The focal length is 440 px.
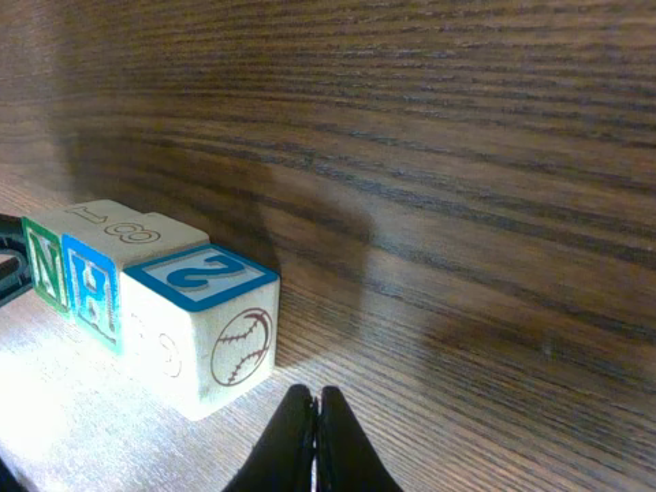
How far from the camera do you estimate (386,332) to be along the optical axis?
0.101 meters

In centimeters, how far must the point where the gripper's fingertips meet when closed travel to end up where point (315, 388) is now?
2.6

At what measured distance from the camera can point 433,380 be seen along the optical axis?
0.317ft

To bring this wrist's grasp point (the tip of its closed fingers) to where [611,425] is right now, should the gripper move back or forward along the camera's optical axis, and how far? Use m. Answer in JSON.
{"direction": "back", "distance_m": 0.018}

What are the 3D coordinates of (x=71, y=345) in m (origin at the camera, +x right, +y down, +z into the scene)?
(-0.134, 0.052, 0.226)

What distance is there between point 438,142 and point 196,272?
0.218 feet

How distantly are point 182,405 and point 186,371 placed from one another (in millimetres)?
12

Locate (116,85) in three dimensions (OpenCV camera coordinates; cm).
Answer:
(-7.0, -5.3, 14.4)

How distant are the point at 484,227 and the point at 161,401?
0.151 meters

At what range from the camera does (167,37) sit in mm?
123

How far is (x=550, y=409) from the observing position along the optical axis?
83 millimetres

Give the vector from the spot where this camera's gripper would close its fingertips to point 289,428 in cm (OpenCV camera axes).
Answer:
(-0.3, -0.5, -2.3)

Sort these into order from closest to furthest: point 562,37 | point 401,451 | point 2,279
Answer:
point 562,37
point 401,451
point 2,279

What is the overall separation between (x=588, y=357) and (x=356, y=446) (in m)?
0.043

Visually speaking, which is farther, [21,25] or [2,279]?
[21,25]

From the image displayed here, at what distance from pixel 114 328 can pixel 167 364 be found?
0.024 m

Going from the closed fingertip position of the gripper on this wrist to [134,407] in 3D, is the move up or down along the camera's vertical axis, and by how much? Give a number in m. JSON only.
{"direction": "down", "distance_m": 0.039}

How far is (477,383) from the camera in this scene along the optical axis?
0.297 feet

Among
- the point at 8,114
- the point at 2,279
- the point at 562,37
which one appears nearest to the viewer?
the point at 562,37

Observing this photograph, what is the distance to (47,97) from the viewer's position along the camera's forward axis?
0.177 m

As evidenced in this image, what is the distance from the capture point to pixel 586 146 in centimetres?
7.0

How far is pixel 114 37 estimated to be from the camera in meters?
0.139

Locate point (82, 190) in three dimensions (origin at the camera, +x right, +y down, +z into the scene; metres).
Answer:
(-0.100, -0.023, 0.177)

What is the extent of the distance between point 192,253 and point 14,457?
1.313ft

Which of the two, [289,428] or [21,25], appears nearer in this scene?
[289,428]

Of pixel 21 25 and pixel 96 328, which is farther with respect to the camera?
pixel 21 25

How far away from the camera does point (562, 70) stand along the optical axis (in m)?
0.069
